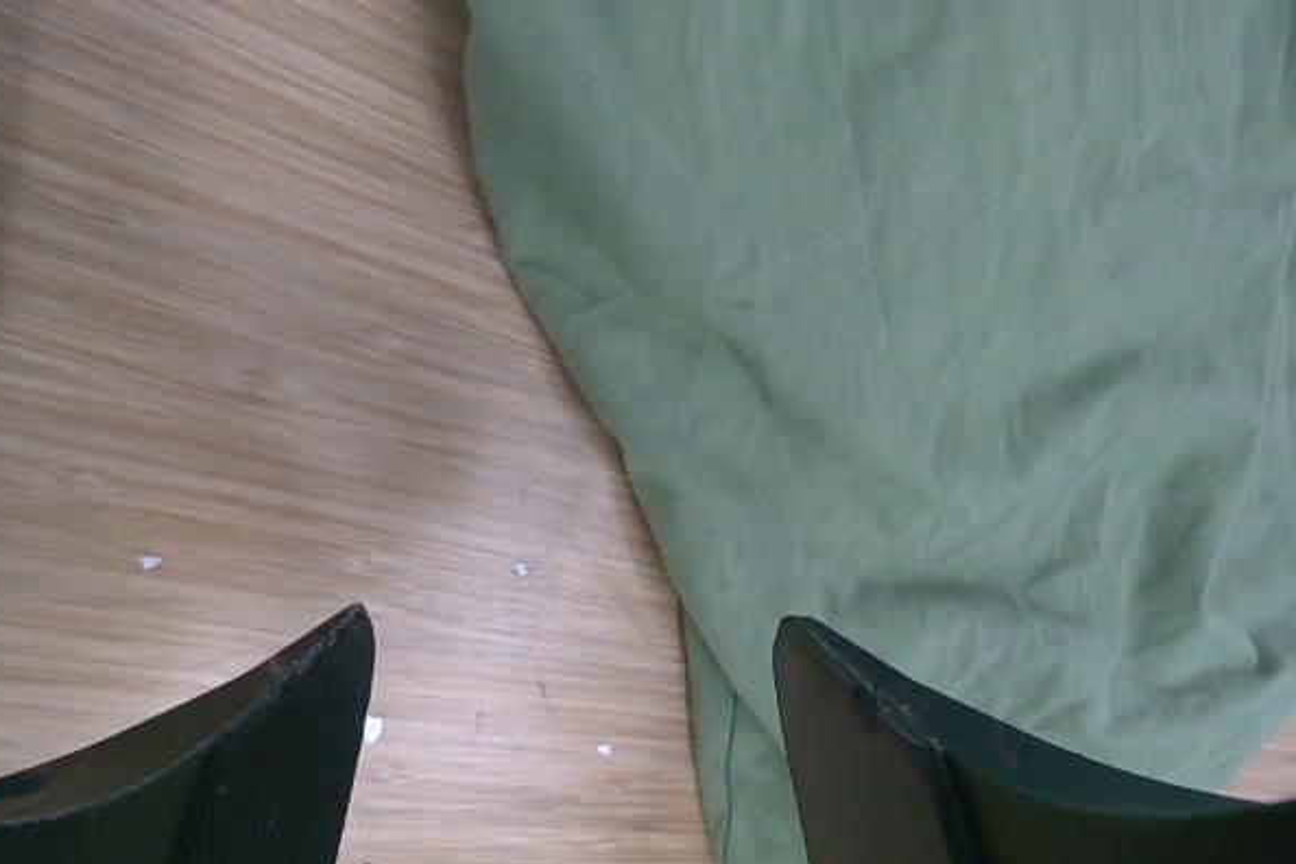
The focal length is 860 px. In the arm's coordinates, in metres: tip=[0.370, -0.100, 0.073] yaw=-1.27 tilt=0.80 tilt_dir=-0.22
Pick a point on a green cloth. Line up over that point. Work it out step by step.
Green cloth: at (910, 284)
Where the gripper would land: (463, 557)
Gap right in the image ≈ 0.135 m
Gap up in the image ≈ 0.067 m
Image right, in the arm's axes = (cos(yaw), sin(yaw)) = (cos(-1.27), sin(-1.27)) = (0.296, -0.955)
Image up, in the arm's axes = (-sin(yaw), cos(yaw)) = (0.955, 0.296)
Move = gap right * image right + gap up * image up = 0.135 * (0.296, -0.955) + 0.067 * (0.955, 0.296) = (0.104, -0.109) m
Target = tip + move = (0.370, -0.100) + (0.104, -0.109) = (0.474, -0.209) m
Length of the move = sqrt(0.104^2 + (-0.109)^2) = 0.151 m
Lined up before moving (within 0.02 m)? 0.151 >= 0.02, so no
